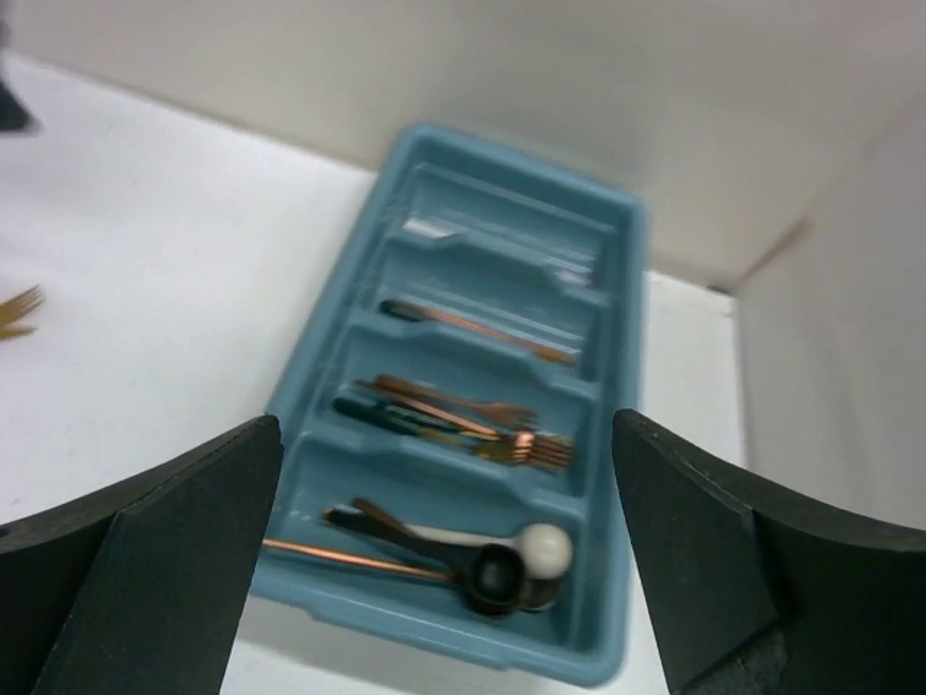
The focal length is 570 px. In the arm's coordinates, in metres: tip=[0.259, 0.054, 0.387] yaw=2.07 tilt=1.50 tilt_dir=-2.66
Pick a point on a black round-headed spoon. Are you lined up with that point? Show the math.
Black round-headed spoon: at (489, 572)
Spot straight below the gripper: (364, 625)
Gap right in the image ≈ 0.097 m
Gap up in the image ≈ 0.051 m
Image right, in the arm's axes = (cos(yaw), sin(yaw)) = (cos(2.07), sin(2.07)) = (-0.479, 0.878)
Image up, in the arm's axes = (-sin(yaw), cos(yaw)) = (-0.878, -0.479)
Move = gap right × image right + gap up × image up = 0.097 × (-0.479, 0.878) + 0.051 × (-0.878, -0.479) = (-0.091, 0.061) m
New position = tip + move = (0.259, 0.054) + (-0.091, 0.061) = (0.168, 0.115) m
Distance to move = √((-0.091)² + 0.061²) = 0.110 m
Lined up (within 0.02 m)? 0.110 ≥ 0.02, so no
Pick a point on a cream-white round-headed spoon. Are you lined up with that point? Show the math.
Cream-white round-headed spoon: at (544, 546)
Spot straight below the gripper: (364, 625)
Gap right in the image ≈ 0.141 m
Gap up in the image ≈ 0.070 m
Image right, in the arm's axes = (cos(yaw), sin(yaw)) = (cos(2.07), sin(2.07)) = (-0.479, 0.878)
Image up, in the arm's axes = (-sin(yaw), cos(yaw)) = (-0.878, -0.479)
Move = gap right × image right + gap up × image up = 0.141 × (-0.479, 0.878) + 0.070 × (-0.878, -0.479) = (-0.129, 0.090) m
New position = tip + move = (0.259, 0.054) + (-0.129, 0.090) = (0.130, 0.144) m
Distance to move = √((-0.129)² + 0.090²) = 0.157 m
Lined up (within 0.02 m)? 0.157 ≥ 0.02, so no
